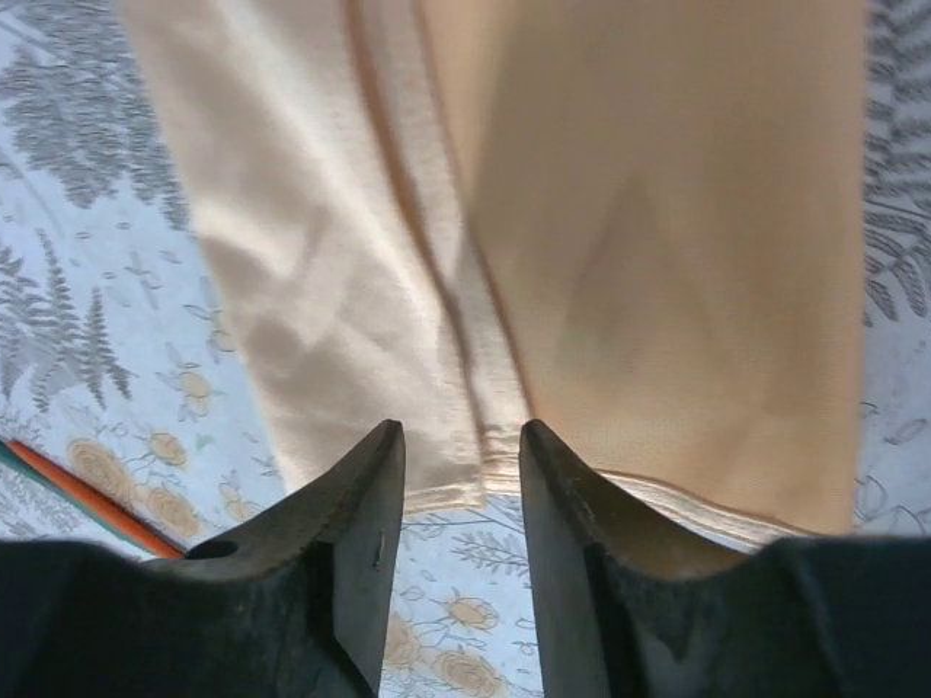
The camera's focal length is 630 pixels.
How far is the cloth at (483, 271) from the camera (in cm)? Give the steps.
Real size ≈ 16.8 cm
Endpoints: (214, 270), (860, 273)
Apparent size = √((860 − 214)² + (273 − 270)²) = 646 px
Depth = focal length × real size / apparent size = 630 × 16.8 / 646 = 16.4 cm
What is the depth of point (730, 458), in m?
0.158
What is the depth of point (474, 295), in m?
0.166
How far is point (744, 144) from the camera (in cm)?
12.7
